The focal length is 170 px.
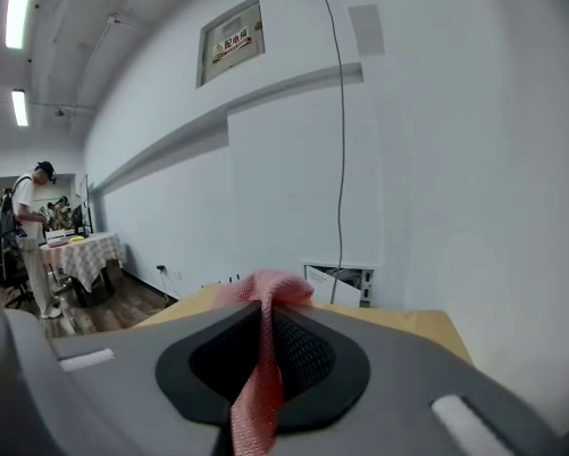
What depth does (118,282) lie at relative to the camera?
5.828ft

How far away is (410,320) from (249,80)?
101.7 cm

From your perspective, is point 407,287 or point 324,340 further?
point 407,287

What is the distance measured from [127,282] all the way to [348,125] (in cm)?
299.1

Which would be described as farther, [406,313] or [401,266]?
[401,266]

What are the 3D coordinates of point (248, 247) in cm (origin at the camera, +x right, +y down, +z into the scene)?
(-18.4, 10.0, 86.1)

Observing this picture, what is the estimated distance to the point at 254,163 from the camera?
754 millimetres

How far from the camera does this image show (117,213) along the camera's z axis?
1.775m

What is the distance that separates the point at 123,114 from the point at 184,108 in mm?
1301

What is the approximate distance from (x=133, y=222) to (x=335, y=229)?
215.6 cm

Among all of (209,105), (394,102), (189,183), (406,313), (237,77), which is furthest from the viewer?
(189,183)

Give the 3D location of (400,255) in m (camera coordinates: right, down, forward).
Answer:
(0.414, 0.101, 0.560)

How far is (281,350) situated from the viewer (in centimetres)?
9.4

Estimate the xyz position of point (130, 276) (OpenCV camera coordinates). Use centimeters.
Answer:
(-230.2, 79.0, 197.8)

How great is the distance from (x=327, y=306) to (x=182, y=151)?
4.383 feet

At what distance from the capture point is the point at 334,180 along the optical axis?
649 millimetres

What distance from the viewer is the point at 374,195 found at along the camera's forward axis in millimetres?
590

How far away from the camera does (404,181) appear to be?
507 millimetres

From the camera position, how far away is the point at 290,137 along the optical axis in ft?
2.207

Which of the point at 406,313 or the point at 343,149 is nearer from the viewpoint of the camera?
the point at 406,313

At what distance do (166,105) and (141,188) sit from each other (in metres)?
0.942

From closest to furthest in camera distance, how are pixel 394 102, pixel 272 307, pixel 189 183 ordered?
pixel 272 307, pixel 394 102, pixel 189 183

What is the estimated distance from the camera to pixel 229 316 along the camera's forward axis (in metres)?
0.083
